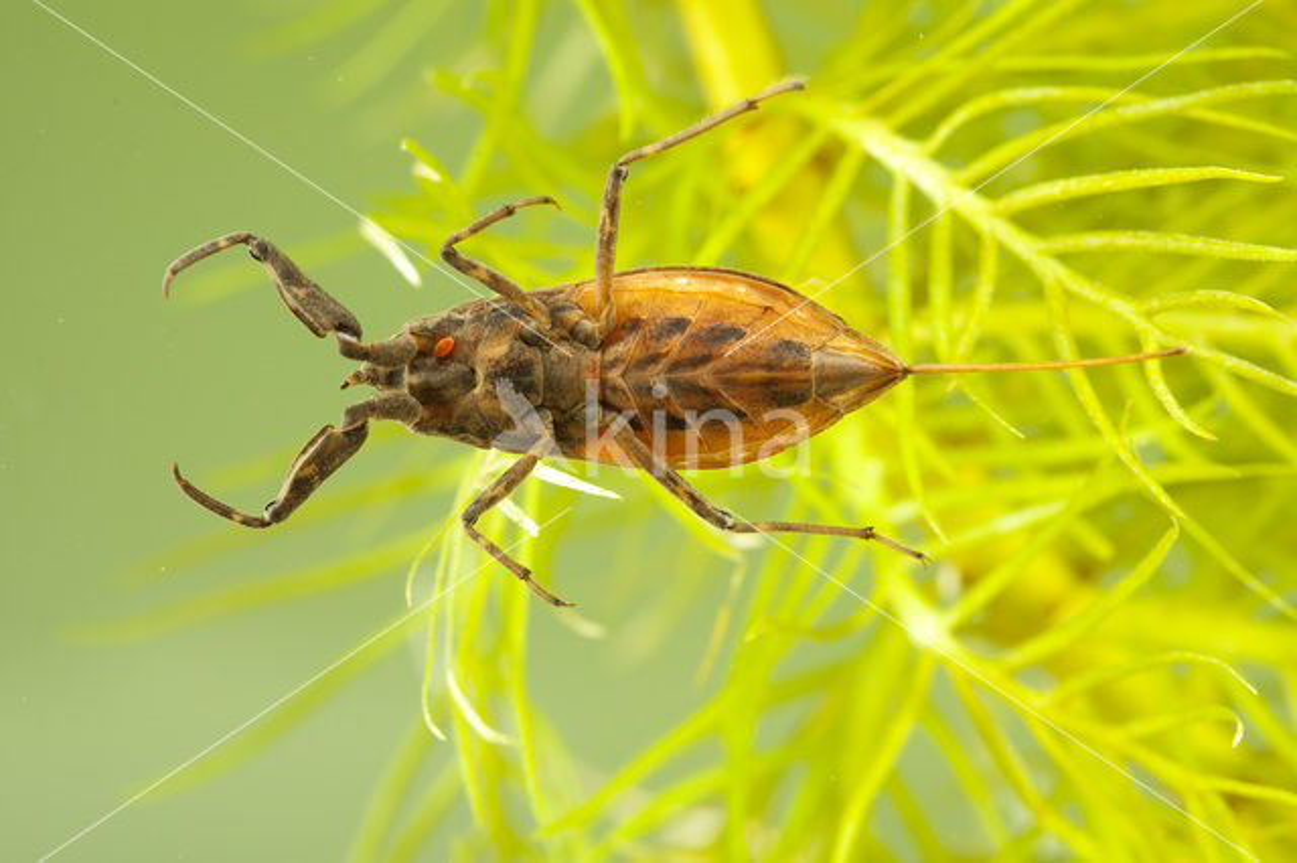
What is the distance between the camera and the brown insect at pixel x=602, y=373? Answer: Close to 0.064 m.
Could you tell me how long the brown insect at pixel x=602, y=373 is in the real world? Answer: Estimated 0.036 m.
